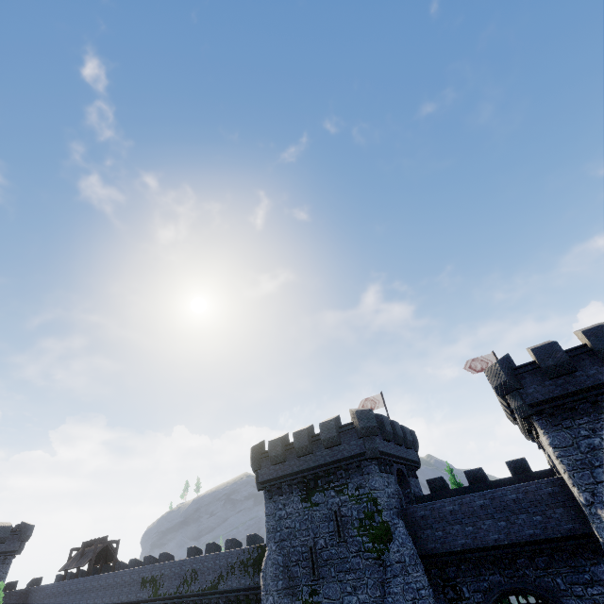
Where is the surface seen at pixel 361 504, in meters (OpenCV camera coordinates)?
(3.95, 13.35, 19.92)

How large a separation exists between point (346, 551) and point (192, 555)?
78.4 feet

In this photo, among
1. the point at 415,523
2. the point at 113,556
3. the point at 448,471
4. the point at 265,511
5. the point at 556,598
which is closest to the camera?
the point at 556,598

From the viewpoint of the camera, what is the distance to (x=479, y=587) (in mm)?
17453

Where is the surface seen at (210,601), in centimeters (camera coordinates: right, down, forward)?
(-782, 2573, 2594)

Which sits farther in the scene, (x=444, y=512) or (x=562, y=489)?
(x=444, y=512)

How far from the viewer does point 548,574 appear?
1623cm

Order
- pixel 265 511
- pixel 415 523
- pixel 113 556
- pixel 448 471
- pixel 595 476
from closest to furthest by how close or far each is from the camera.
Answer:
pixel 595 476 < pixel 415 523 < pixel 265 511 < pixel 448 471 < pixel 113 556

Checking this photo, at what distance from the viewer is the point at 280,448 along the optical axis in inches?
950

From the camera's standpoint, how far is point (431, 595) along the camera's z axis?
1692cm

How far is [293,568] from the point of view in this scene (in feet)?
67.3

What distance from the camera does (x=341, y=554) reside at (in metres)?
19.3

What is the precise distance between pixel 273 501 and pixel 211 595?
11.2 metres

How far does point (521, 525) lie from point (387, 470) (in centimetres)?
782

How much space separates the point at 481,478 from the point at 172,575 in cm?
2948

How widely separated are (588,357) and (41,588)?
63795 mm

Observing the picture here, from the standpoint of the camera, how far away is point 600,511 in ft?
45.8

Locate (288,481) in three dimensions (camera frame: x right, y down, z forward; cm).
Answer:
(-105, 1382, 2322)

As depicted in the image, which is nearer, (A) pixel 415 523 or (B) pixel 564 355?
(B) pixel 564 355

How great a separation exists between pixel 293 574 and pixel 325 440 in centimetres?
864

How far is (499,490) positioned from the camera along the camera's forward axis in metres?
18.5

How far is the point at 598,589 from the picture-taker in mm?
15109

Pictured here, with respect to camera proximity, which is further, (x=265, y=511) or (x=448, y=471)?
(x=448, y=471)
